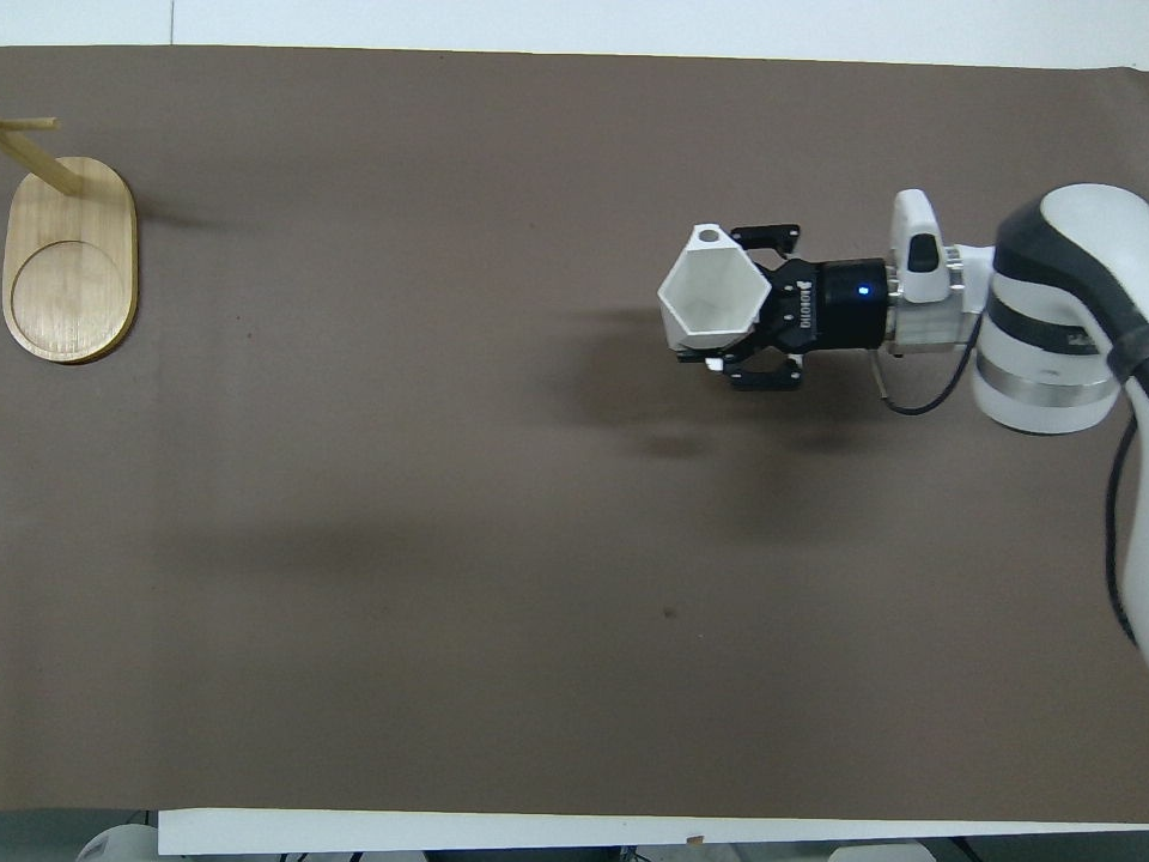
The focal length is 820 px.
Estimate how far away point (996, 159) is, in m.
0.88
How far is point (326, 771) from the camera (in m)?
0.81
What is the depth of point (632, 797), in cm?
81.8
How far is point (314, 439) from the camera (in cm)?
84.9
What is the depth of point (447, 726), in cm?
82.5
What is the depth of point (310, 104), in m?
0.88
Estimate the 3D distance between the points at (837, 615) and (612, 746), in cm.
26.7
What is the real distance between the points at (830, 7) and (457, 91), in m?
0.42
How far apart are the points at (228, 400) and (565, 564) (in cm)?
39.1
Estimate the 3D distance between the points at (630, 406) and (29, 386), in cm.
62.7
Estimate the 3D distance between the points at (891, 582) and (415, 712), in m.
0.50
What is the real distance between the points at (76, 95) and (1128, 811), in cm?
132.0
